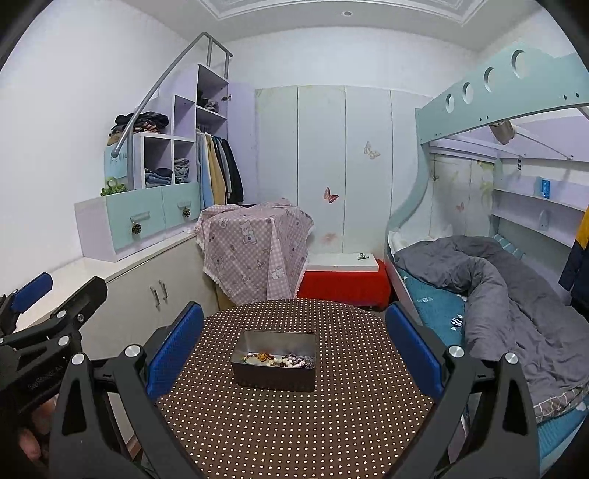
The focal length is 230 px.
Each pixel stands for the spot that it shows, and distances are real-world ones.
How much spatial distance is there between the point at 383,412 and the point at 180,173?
1488mm

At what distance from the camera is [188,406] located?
0.28m

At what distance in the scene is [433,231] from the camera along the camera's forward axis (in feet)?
5.69

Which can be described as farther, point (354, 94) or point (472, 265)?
point (354, 94)

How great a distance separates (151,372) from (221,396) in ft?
1.16

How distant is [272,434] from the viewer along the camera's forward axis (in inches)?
9.69

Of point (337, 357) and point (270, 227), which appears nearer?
point (337, 357)

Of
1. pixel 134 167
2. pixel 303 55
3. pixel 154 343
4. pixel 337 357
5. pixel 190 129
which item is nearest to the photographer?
pixel 154 343

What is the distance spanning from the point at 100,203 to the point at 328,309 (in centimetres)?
99.8

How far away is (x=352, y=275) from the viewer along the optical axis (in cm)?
162.0

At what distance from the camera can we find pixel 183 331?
3.30 inches

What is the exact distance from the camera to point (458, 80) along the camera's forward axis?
129.8cm

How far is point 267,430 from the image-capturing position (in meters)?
0.25

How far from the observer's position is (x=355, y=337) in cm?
47.1

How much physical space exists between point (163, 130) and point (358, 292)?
172.4 centimetres

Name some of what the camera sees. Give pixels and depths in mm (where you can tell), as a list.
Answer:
- grey metal tin (274, 376): 325 mm
- brown polka-dot cloth (295, 424): 266 mm
- red chest (342, 284): 1650 mm
- grey duvet (508, 295)

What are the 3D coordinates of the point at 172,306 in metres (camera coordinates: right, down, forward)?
(-0.621, 0.337, 1.007)

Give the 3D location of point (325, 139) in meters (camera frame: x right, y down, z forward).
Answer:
(0.258, -0.819, 1.717)
